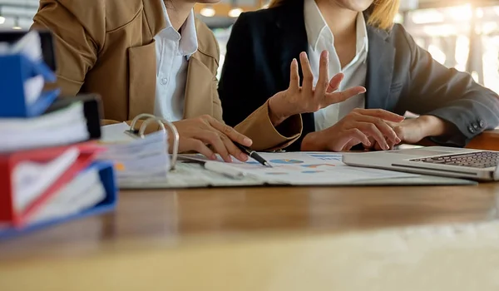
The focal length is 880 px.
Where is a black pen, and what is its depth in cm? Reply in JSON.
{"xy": [254, 155], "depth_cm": 139.5}
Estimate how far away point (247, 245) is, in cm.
90.5
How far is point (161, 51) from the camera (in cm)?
180.8
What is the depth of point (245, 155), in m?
1.402
